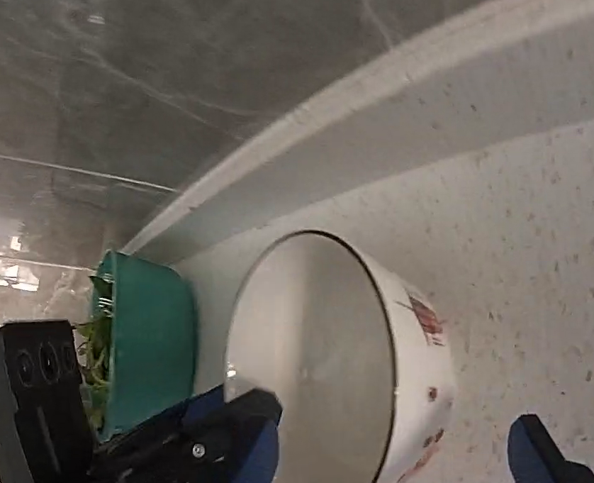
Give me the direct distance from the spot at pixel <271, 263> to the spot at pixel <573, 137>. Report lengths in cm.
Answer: 14.6 cm.
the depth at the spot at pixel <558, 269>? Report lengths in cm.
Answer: 14.8 cm.
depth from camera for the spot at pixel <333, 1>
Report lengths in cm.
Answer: 14.9 cm.
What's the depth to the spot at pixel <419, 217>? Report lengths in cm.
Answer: 21.7 cm.
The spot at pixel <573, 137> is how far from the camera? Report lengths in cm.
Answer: 15.2 cm.
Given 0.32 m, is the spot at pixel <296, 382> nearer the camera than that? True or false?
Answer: True.
